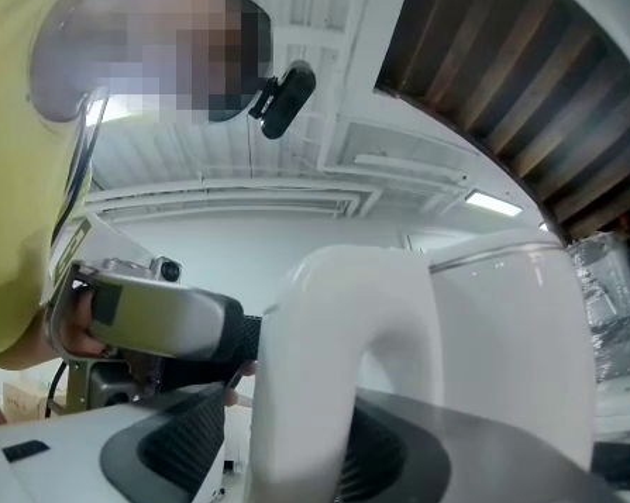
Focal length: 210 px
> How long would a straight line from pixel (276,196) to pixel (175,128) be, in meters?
1.179 meters
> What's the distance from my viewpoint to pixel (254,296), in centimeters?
196.1 centimeters
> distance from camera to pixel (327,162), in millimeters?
1997 millimeters
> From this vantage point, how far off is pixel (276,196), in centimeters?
218.6 centimeters
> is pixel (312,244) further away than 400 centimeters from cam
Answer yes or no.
no
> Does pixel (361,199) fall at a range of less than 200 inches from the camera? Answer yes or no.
yes
